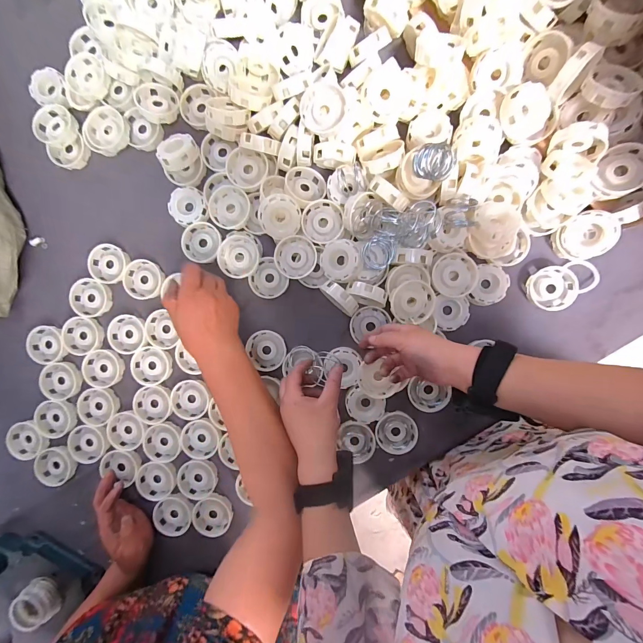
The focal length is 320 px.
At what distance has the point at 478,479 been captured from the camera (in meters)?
0.277

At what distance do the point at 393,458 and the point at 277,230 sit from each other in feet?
1.274

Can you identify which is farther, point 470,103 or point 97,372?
point 97,372

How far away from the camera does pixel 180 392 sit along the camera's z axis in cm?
52.0

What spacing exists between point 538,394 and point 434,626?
0.651 ft

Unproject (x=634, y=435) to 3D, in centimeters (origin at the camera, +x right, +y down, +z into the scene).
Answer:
(24.0, 8.8, 24.7)

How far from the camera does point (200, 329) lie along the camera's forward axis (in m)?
0.391

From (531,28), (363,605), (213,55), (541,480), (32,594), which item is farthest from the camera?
(32,594)

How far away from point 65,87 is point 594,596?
81.1cm

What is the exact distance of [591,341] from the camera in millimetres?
454

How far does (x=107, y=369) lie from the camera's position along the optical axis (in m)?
0.520

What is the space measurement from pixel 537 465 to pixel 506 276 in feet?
0.945

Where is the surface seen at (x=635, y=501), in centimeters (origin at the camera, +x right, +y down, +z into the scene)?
(17.4, 10.0, 17.9)

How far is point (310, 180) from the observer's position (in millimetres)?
487

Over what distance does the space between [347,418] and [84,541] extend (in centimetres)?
48.9

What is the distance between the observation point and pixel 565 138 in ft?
1.323

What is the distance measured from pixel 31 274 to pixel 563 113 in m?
0.808

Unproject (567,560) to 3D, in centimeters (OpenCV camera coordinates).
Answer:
(13.9, 13.5, 18.2)

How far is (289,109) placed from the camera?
1.460ft

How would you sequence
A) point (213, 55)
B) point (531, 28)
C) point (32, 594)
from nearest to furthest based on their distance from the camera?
1. point (531, 28)
2. point (213, 55)
3. point (32, 594)

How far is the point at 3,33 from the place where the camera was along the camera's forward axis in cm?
53.3

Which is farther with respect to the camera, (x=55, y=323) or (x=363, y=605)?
(x=55, y=323)

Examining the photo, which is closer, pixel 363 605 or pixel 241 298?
pixel 363 605
